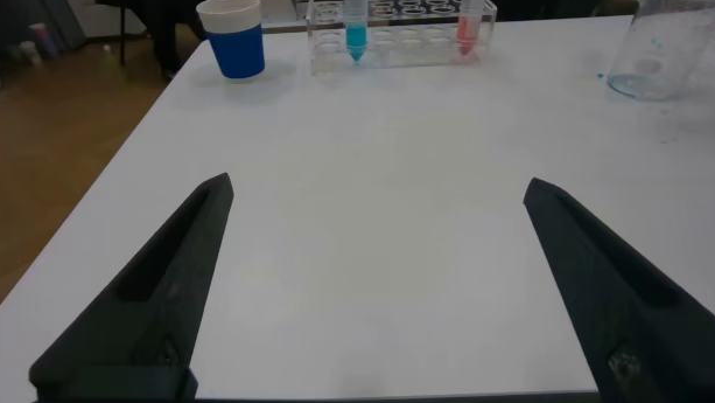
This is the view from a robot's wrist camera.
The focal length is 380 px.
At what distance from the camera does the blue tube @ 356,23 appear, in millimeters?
477 millimeters
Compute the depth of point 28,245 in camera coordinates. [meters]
1.252 meters
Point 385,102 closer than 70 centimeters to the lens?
yes
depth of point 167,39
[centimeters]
195.2 centimeters
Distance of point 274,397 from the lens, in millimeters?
208 millimeters
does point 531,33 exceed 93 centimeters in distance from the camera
no
